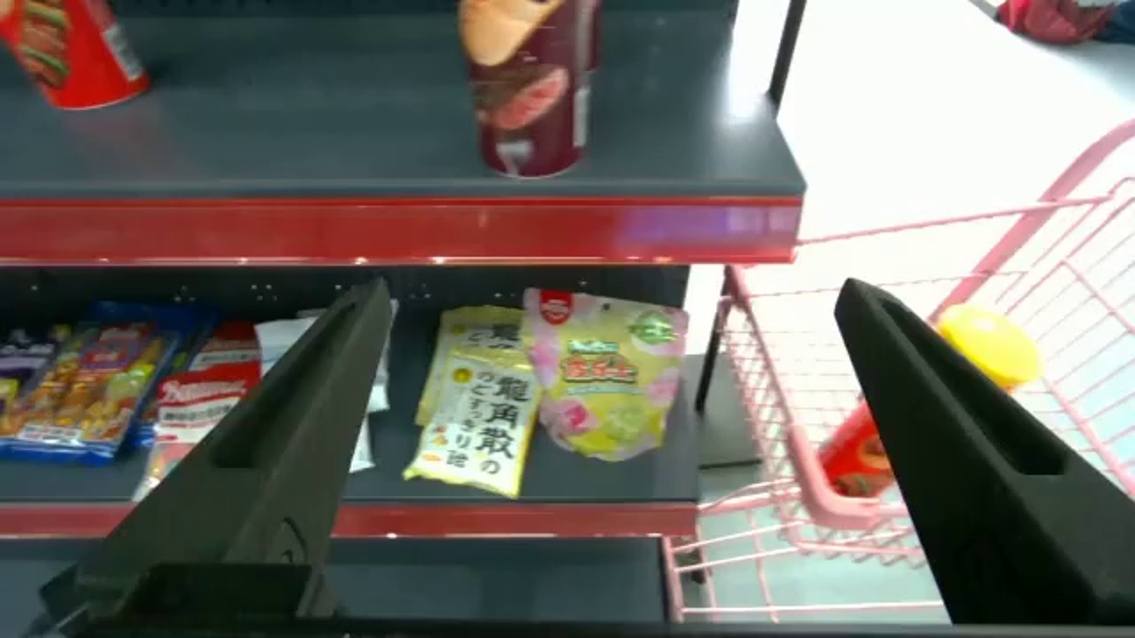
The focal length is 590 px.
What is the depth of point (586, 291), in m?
0.798
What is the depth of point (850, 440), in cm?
50.8
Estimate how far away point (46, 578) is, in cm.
95.5
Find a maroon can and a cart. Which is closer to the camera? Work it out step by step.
Maroon can: pixel (529, 80), depth ≈ 30.0 cm
Cart: pixel (830, 504), depth ≈ 42.4 cm
Comparison: 30.0 < 42.4
Closer to the camera: maroon can
